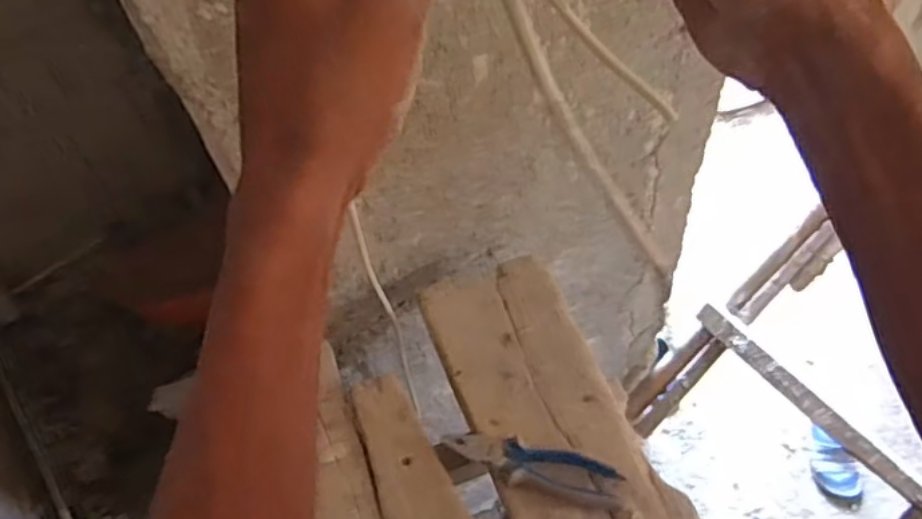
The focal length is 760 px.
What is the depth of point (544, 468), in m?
0.762
